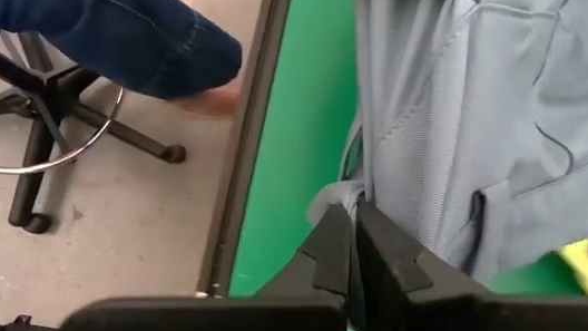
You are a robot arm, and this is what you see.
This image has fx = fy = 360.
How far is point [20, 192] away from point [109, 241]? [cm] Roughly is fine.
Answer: Estimated: 25 cm.
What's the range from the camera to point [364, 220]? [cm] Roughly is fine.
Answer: Roughly 9 cm.
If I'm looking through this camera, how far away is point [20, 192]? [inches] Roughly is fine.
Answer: It's roughly 39 in from the lens.
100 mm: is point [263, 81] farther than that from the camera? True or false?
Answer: true
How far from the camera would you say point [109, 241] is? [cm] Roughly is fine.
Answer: I'd say 103 cm.
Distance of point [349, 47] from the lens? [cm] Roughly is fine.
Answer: Estimated at 25 cm.
